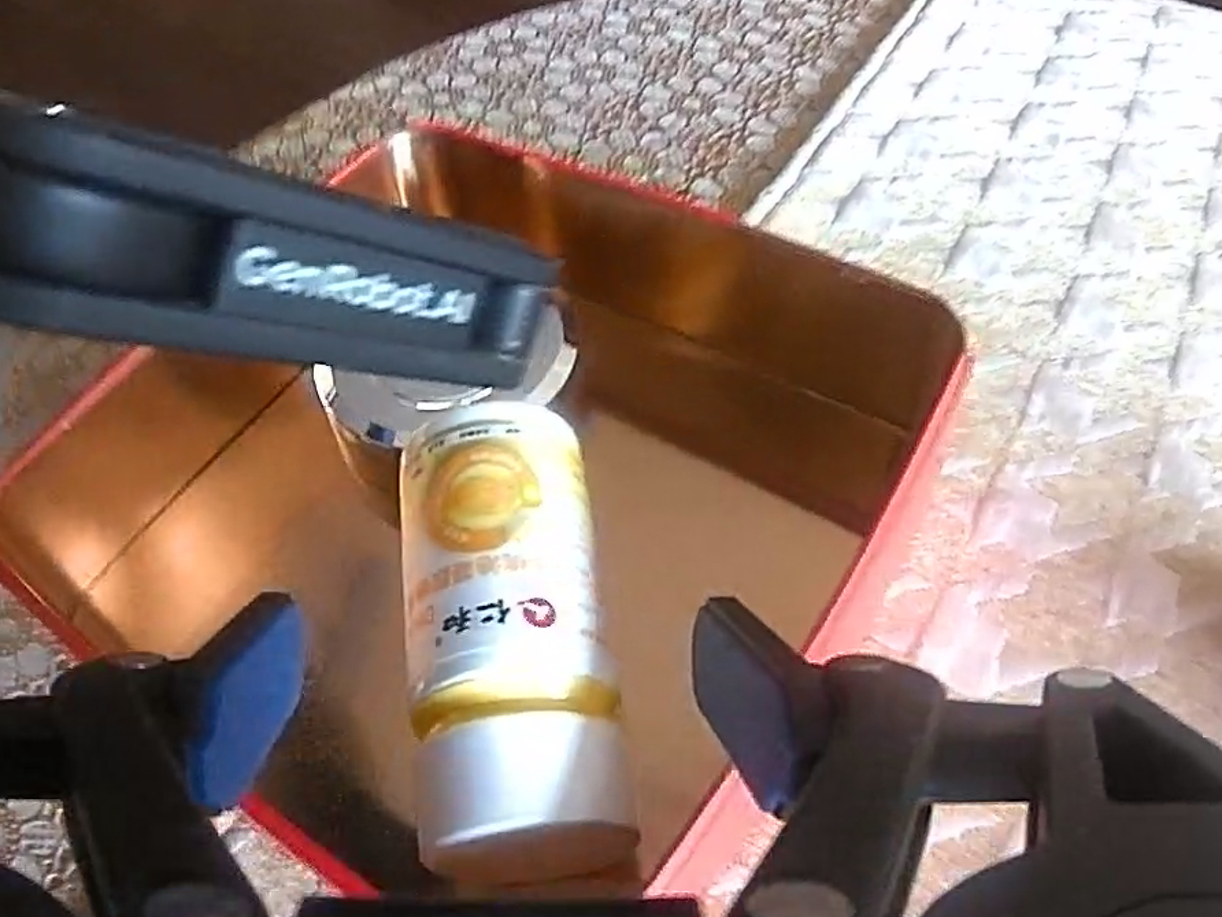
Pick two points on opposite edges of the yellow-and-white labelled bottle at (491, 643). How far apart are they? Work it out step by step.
Real size ≈ 4.0 cm
Opposite edges: (407, 655), (600, 629)
Size in the image = sqrt((600 - 407)^2 + (655 - 629)^2) = 195 px
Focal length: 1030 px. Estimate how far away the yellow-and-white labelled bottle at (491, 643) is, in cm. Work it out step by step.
Depth = focal length * real size / size in the image = 1030 * 4.0 / 195 = 21.1 cm
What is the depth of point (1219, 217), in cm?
32.0
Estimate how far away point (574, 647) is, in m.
0.20
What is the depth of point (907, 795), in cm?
7.0
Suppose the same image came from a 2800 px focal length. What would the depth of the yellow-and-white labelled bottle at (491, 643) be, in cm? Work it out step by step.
Depth = focal length * real size / size in the image = 2800 * 4.0 / 195 = 57.4 cm
